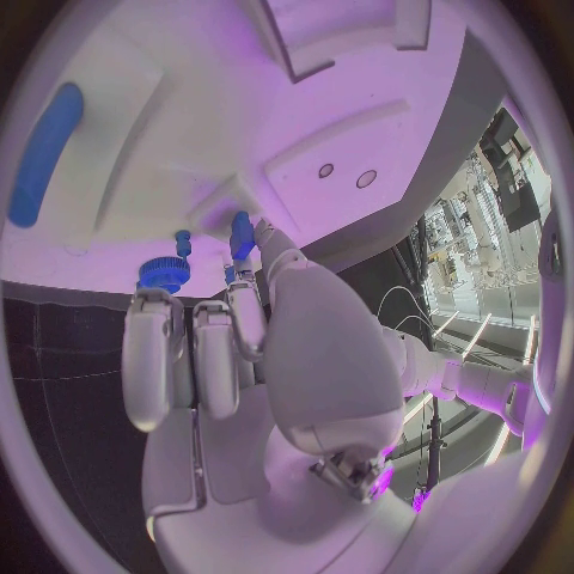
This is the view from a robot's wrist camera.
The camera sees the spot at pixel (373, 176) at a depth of 4.9 inches.
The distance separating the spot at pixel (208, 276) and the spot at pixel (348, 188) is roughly 8.4 inches.
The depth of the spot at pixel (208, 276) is 9.2 inches.
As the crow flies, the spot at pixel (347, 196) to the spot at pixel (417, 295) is 25.5 inches.
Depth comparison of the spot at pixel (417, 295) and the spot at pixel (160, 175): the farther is the spot at pixel (417, 295).
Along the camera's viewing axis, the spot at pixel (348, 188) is 5.3 inches out.
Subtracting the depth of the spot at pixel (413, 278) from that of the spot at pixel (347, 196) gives -15.7 inches.
